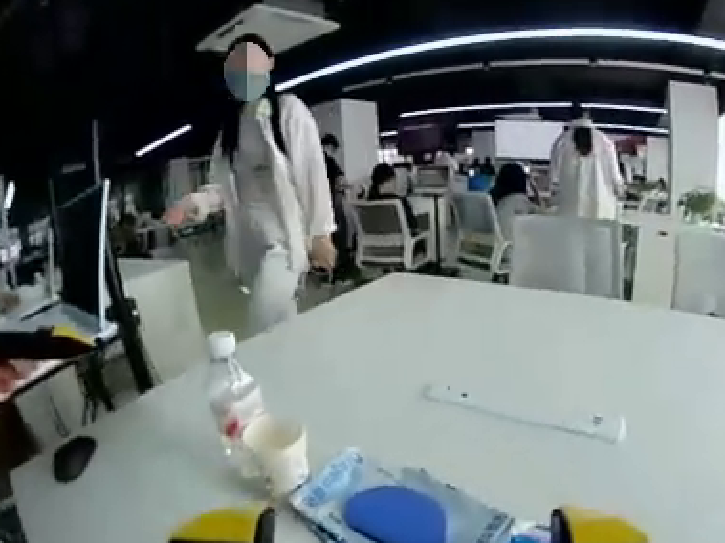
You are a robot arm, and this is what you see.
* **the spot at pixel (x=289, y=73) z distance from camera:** 4.88 m.
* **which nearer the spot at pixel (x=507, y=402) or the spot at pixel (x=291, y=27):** The spot at pixel (x=507, y=402).
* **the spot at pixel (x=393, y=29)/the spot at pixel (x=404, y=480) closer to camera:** The spot at pixel (x=404, y=480).
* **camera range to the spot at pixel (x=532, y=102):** 5.13 m.
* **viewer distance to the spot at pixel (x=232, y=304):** 3.71 m.
